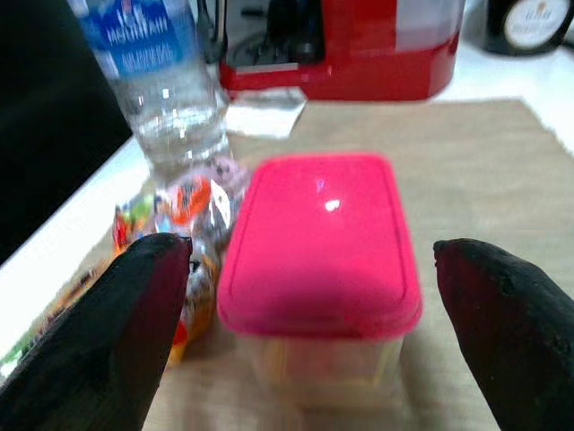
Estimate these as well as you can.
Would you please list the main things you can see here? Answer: A lidded container, a plastic bottle, shiny crinkled packaging, a red appliance-like object and dark gripper fingers.
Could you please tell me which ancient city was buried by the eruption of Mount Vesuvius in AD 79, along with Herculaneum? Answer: Pompeii
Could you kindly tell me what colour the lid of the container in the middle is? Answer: The lid is bright pink.
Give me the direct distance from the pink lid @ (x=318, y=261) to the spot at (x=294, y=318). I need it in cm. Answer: approximately 2.3 cm
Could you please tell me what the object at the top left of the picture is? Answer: It is a clear plastic bottle with a blue label.
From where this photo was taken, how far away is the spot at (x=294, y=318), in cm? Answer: approximately 11.0 cm
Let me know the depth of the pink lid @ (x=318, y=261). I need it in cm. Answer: approximately 12.5 cm
